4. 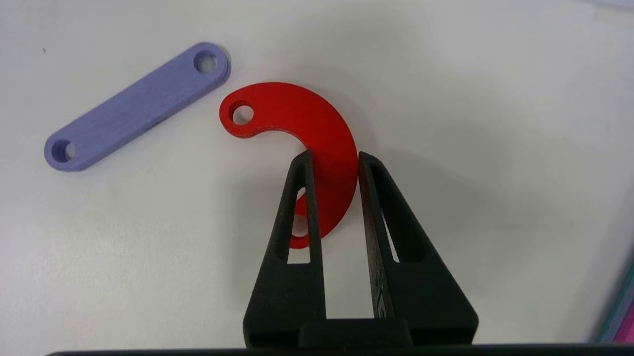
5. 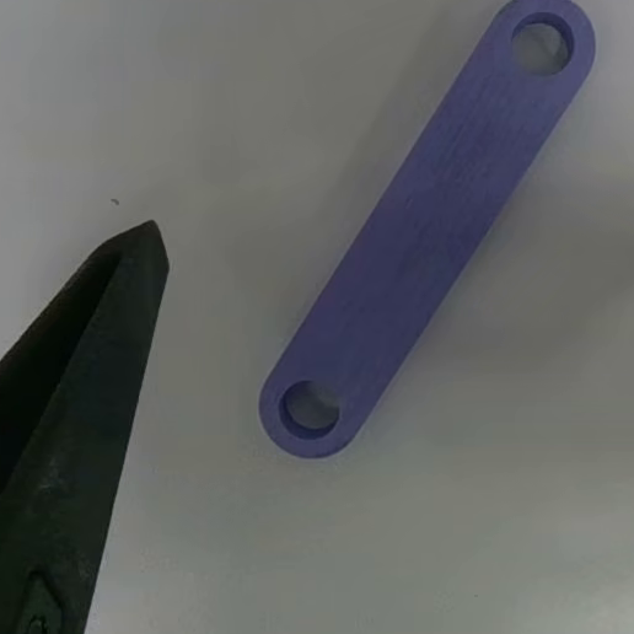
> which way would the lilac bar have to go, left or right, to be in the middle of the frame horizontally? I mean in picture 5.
left
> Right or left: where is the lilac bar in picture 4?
left
